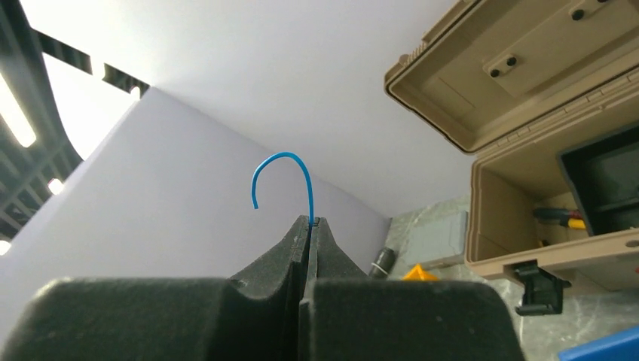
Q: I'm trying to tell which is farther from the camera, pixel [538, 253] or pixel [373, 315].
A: Pixel [538, 253] is further.
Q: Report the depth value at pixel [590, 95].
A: About 48 centimetres.
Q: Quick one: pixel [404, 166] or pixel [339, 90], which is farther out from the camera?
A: My answer is pixel [404, 166].
